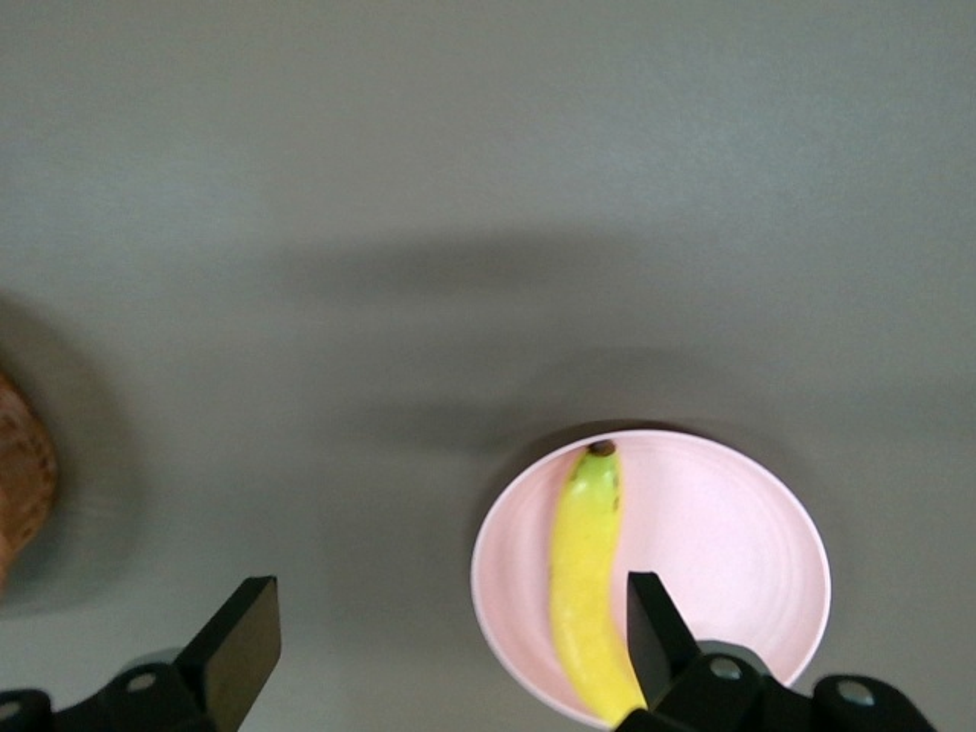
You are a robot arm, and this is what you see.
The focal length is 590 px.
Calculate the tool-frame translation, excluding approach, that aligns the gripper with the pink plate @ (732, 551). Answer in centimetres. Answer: right: 15.2 cm / down: 6.6 cm
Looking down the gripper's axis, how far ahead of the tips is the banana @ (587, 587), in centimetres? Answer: 15.5 cm
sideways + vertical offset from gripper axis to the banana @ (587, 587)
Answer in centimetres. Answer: right: 6.6 cm / down: 8.1 cm
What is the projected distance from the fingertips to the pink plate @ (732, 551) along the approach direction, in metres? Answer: 0.168 m
